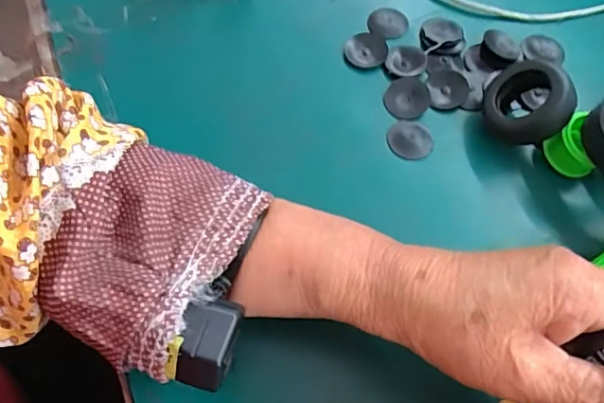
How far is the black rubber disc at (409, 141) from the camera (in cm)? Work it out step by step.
Edge pixels: (386, 140), (433, 140)
Real size ≈ 2.9 cm
Size in the image = 433 − 386 = 47 px
Focal length ≈ 530 px
Distance from the camera = focal length × real size ÷ size in the image = 530 × 2.9 ÷ 47 = 32.7 cm
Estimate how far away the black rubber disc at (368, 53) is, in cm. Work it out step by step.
Edge pixels: (342, 51), (388, 51)
Real size ≈ 3.1 cm
Size in the image = 388 − 342 = 46 px
Distance from the camera = focal length × real size ÷ size in the image = 530 × 3.1 ÷ 46 = 35.7 cm
